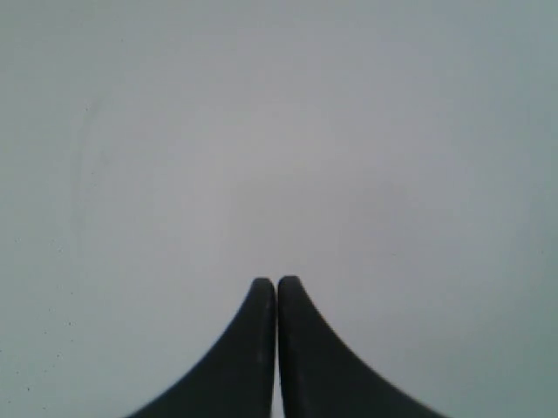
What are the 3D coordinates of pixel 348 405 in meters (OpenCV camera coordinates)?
(0.010, 0.030, 0.061)

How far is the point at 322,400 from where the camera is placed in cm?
6.3

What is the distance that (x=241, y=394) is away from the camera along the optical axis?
0.065 meters

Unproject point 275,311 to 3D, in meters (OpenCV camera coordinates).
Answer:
(-0.001, 0.028, 0.098)

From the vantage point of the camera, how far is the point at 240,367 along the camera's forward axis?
0.074 m

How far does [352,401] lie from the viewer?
0.205 feet

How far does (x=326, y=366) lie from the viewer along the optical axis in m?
0.074

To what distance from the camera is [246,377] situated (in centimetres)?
7.1

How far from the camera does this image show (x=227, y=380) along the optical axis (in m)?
0.070

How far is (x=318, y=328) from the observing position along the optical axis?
3.44 inches

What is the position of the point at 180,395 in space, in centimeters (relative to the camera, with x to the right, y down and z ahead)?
(-1.5, 3.1, 6.6)

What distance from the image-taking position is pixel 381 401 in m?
0.062
